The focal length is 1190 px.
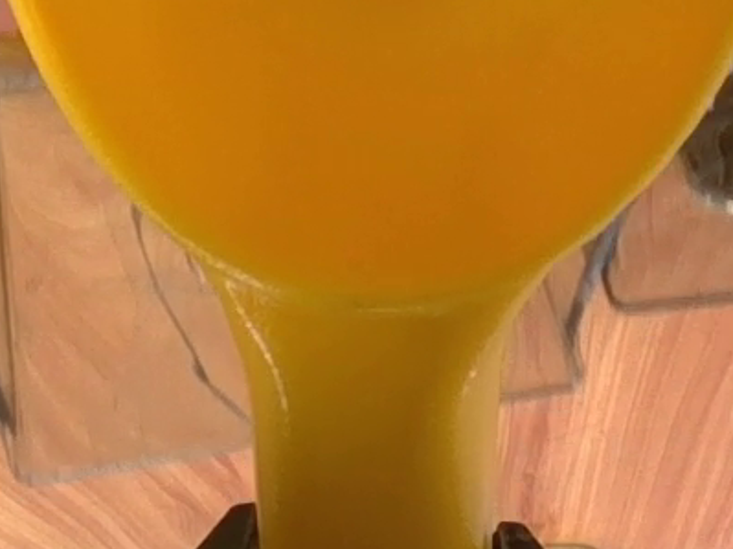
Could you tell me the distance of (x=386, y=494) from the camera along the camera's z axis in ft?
0.363

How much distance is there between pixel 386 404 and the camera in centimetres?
10.9

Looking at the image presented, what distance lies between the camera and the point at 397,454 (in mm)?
110

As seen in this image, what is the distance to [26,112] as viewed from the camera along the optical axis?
19.9 centimetres

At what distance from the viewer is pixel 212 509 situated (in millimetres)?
362

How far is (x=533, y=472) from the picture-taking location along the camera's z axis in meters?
0.388

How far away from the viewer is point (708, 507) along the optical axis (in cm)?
46.1

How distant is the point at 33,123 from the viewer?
20.2 cm

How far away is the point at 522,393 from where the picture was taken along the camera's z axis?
33.2 cm
